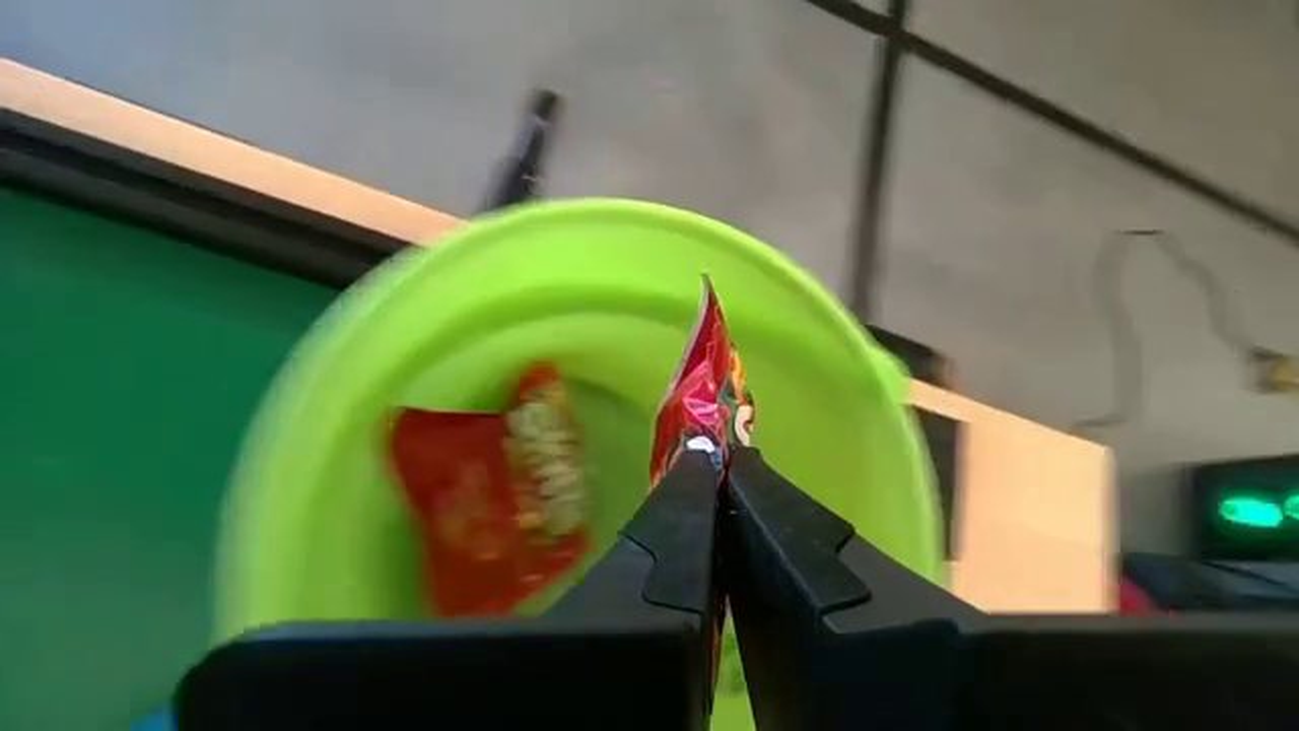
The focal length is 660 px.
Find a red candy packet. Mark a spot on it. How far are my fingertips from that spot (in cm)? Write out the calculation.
Where the fingertips would meet: at (725, 480), depth: about 10.9 cm
Red candy packet: at (490, 466), depth: about 19.4 cm
Forward = object depth - fingertip depth = 19.4 - 10.9 = 8.5 cm
Right of the fingertips: about -6.1 cm
Down from the fingertips: about 1.0 cm
Total distance = sqrt(forward^2 + right^2 + down^2) = sqrt(8.5^2 + (-6.1)^2 + 1.0^2) = 10.5 cm
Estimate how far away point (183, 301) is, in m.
0.224
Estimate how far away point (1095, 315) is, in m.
1.654
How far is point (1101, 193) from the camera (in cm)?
179.6
